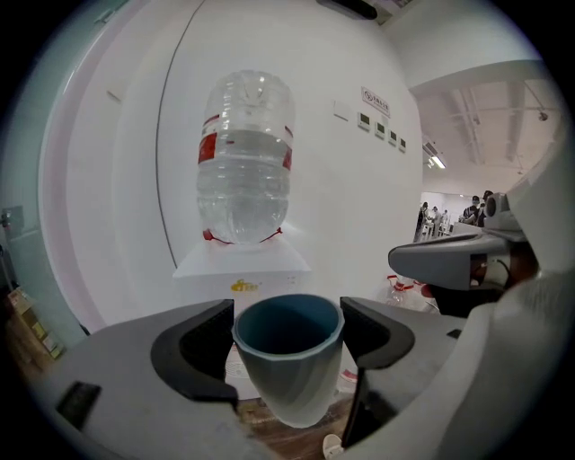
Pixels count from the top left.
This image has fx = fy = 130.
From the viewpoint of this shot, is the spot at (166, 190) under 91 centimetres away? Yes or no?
Yes.
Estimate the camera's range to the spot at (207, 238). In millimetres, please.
297 millimetres from the camera.
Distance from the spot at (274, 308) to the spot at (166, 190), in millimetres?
My estimate is 540 millimetres.
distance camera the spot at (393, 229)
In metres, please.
0.814 metres, roughly.
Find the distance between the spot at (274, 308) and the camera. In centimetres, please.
About 9.6 centimetres.
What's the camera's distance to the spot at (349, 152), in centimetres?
Roughly 58.0 centimetres from the viewpoint.
